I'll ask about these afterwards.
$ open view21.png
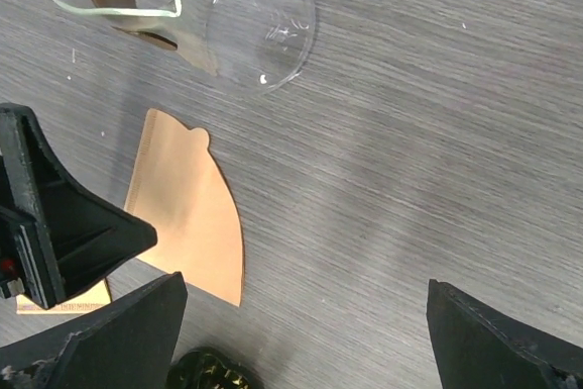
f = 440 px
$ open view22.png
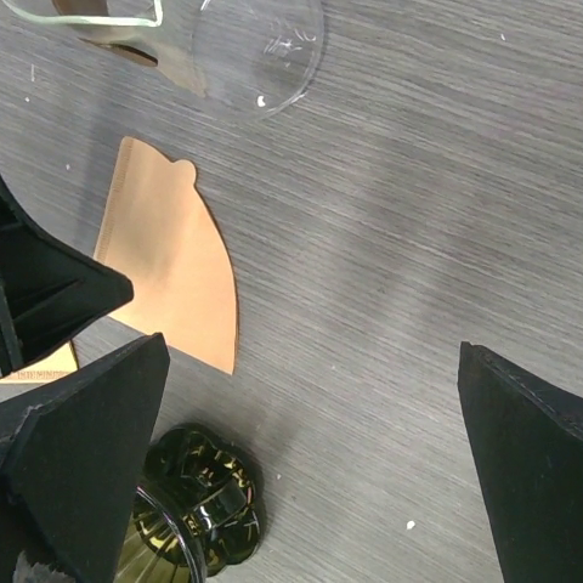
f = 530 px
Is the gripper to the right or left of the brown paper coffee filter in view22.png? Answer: Right
